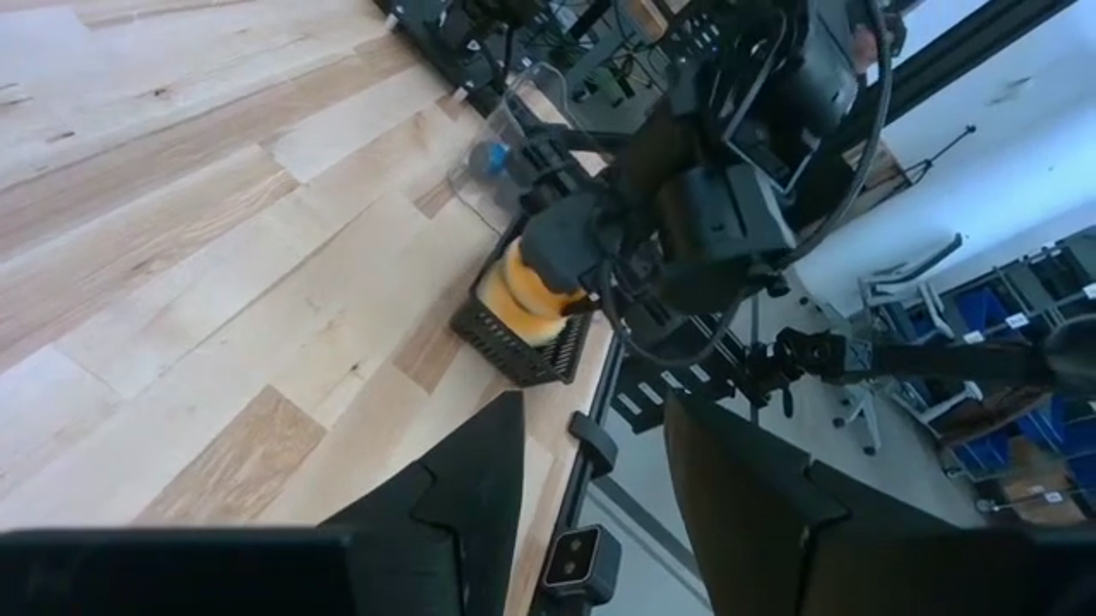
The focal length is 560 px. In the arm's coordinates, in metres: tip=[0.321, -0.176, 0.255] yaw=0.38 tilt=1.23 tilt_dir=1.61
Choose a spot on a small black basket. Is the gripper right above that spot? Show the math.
Small black basket: pixel (535, 367)
Going straight down, the gripper lands: below the picture
Error right in the picture ≈ 0.166 m
Error up in the picture ≈ 0.215 m
Picture right, in the arm's axes = (cos(yaw), sin(yaw)) = (cos(0.38), sin(0.38)) = (0.929, 0.371)
Picture up, in the arm's axes = (-sin(yaw), cos(yaw)) = (-0.371, 0.929)
Move = error right × picture right + error up × picture up = 0.166 × (0.929, 0.371) + 0.215 × (-0.371, 0.929) = (0.074, 0.261) m
Goal = tip + move = (0.321, -0.176) + (0.074, 0.261) = (0.395, 0.085) m
Distance to move = √(0.074² + 0.261²) = 0.271 m
Lined up (within 0.02 m)? 0.271 ≥ 0.02, so no
